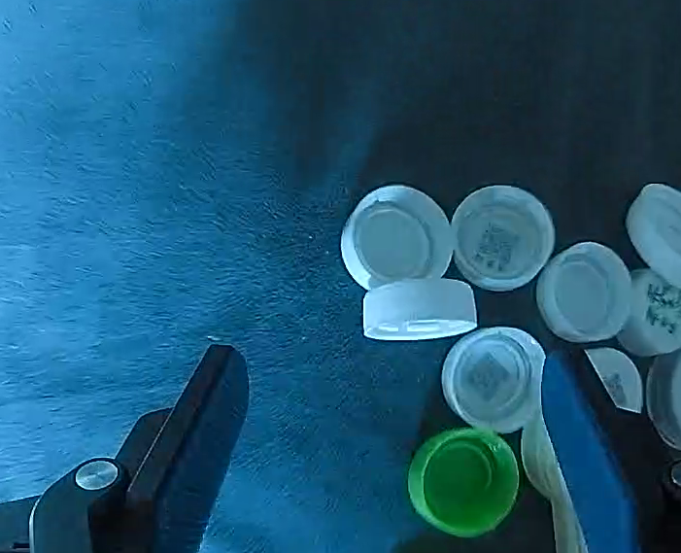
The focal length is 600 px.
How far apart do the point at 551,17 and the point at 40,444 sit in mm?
190

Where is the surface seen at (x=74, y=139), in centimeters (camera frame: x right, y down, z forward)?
(-7.0, -3.4, 14.3)

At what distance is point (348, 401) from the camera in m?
0.148

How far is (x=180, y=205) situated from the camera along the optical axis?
14.7cm

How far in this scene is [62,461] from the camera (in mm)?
133

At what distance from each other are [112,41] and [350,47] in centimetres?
6.6

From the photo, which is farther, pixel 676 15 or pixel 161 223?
pixel 676 15

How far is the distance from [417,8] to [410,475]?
0.128m

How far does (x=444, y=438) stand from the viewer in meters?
0.147

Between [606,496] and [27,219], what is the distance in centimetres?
14.2

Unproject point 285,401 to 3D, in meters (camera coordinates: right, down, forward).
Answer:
(-0.014, 0.031, 0.146)

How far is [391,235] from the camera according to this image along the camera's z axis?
146mm

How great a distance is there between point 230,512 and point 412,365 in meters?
0.060

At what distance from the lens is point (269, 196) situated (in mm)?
150

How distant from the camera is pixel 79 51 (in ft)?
0.468

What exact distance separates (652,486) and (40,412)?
0.438 ft

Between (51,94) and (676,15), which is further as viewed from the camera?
(676,15)

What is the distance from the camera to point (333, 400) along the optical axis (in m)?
0.148

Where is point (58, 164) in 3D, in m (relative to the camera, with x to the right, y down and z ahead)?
(-0.074, -0.027, 0.142)

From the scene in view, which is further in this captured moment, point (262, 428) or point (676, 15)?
point (676, 15)

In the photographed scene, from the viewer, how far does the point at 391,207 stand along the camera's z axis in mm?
147
